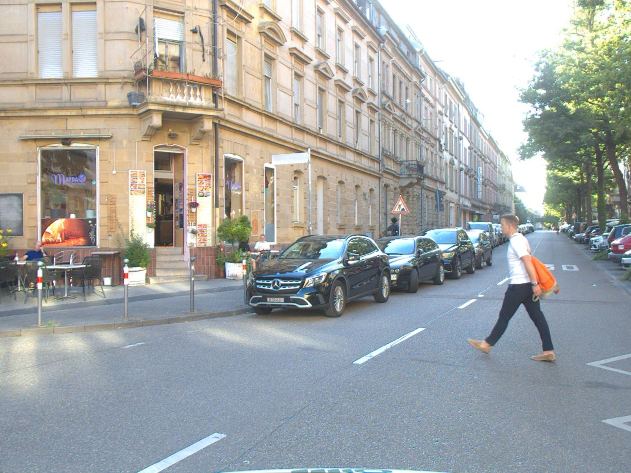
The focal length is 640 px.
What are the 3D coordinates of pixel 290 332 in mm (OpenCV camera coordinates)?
(-397, 1469, 10180)

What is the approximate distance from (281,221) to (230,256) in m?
5.07

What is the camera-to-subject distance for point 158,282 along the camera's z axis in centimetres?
1777

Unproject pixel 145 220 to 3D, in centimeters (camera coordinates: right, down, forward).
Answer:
(-484, -43, 1806)

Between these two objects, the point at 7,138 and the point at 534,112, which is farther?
the point at 534,112

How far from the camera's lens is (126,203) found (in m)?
17.9

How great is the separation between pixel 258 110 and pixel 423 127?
31047 mm

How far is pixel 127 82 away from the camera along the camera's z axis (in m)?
17.8

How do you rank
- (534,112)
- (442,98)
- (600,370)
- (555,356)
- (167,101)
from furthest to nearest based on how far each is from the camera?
1. (442,98)
2. (534,112)
3. (167,101)
4. (555,356)
5. (600,370)

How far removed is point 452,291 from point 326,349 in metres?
8.80

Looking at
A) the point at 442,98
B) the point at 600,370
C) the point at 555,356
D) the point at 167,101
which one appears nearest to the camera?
the point at 600,370

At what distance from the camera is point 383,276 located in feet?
47.5

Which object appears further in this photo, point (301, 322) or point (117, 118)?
point (117, 118)

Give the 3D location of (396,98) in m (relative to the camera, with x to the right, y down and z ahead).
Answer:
(5.46, -8.87, 42.87)

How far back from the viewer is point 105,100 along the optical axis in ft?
58.7

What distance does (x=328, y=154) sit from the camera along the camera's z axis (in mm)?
28973

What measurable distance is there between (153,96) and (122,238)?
12.8ft

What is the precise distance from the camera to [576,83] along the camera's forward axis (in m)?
20.2

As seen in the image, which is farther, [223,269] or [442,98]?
[442,98]

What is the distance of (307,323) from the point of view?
11281 millimetres

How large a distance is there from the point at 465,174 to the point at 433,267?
197ft

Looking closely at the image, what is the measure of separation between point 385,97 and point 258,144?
18697 millimetres

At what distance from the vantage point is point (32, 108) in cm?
1786
